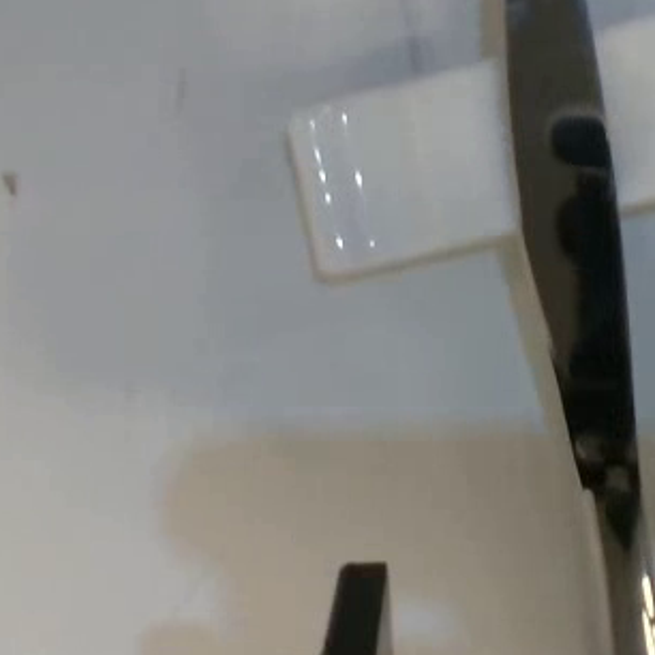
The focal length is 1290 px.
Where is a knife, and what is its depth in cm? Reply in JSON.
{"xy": [568, 202], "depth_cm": 22.3}
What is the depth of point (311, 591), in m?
0.247
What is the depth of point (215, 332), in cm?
24.7
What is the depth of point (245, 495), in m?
0.248
